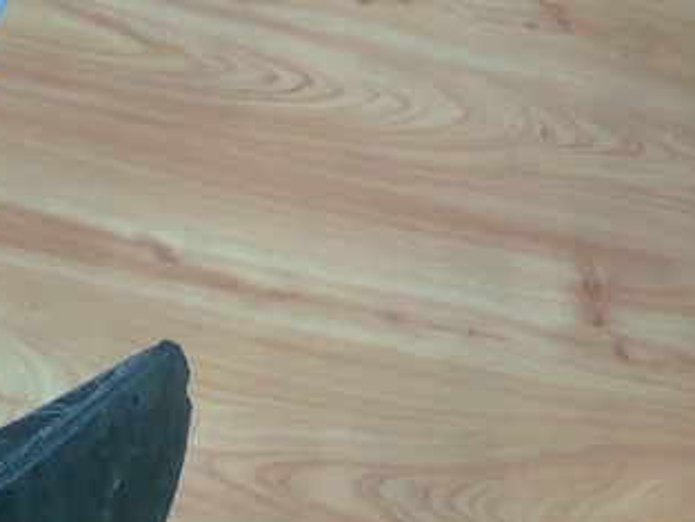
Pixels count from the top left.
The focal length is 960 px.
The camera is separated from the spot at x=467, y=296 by 47.0 centimetres.
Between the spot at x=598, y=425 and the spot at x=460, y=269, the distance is 10.1 centimetres.
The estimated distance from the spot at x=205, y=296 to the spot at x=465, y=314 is 12.3 centimetres.
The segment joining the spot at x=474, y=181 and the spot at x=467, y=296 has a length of 6.7 centimetres.
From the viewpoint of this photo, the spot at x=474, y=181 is 50.1 centimetres away.
